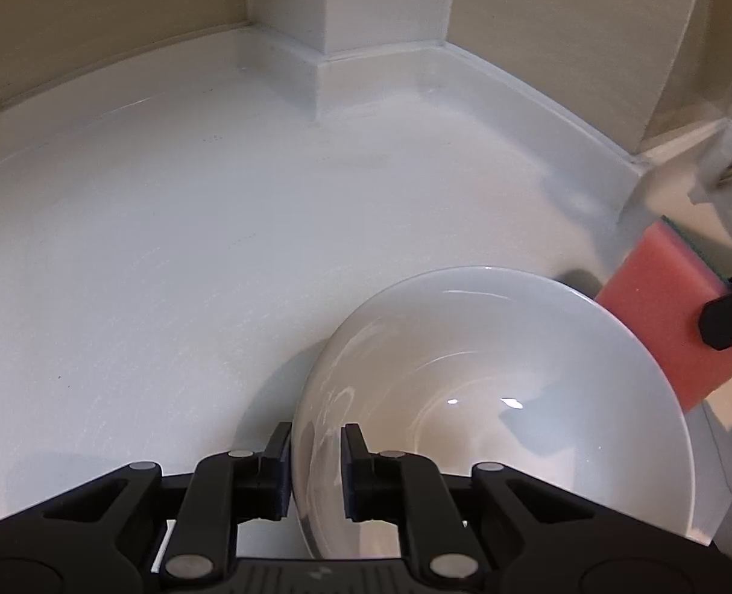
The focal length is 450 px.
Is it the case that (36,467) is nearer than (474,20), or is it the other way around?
(36,467)

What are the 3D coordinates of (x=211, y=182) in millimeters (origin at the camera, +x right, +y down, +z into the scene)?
(-114, -88, 322)

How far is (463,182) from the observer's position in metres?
0.353

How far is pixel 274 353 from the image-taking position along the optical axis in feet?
0.771

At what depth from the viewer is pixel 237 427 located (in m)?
0.207

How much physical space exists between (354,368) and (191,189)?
0.687 feet

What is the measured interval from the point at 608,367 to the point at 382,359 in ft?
0.352

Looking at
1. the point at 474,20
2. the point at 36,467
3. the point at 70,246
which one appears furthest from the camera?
the point at 474,20

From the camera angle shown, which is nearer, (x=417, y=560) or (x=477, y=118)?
(x=417, y=560)

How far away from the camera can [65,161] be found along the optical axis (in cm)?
33.4

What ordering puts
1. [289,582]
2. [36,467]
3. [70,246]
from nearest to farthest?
[289,582] → [36,467] → [70,246]

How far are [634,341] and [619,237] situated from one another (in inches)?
7.51

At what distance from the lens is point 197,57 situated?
0.422m

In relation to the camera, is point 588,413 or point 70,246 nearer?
point 588,413

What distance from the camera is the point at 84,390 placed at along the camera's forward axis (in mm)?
206

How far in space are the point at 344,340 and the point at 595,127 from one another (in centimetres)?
30.9

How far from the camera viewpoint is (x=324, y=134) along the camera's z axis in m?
0.376

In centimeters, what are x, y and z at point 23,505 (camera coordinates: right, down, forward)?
(-16.9, 10.1, 15.9)

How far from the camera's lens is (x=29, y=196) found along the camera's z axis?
302 mm

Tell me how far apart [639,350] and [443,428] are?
0.329 feet

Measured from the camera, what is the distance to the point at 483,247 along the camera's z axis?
30.5 cm

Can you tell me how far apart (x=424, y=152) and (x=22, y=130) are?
1.292 ft

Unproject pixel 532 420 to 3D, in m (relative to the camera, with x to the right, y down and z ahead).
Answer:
(0.082, 0.059, 0.206)
